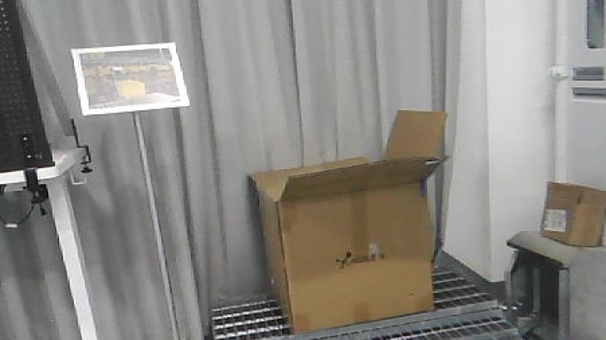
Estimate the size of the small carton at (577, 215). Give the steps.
True size: about 21.4 cm
Opposite edges: (545, 210), (604, 220)
Apparent size = sqrt((604 - 545)^2 + (220 - 210)^2) = 60 px
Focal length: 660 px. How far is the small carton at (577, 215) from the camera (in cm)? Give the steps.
Depth = focal length * true size / apparent size = 660 * 21.4 / 60 = 235.4 cm
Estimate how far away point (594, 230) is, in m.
2.301
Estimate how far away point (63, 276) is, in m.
2.511
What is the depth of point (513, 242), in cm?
249.3
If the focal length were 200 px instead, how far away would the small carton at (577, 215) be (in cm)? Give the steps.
Depth = focal length * true size / apparent size = 200 * 21.4 / 60 = 71.3 cm
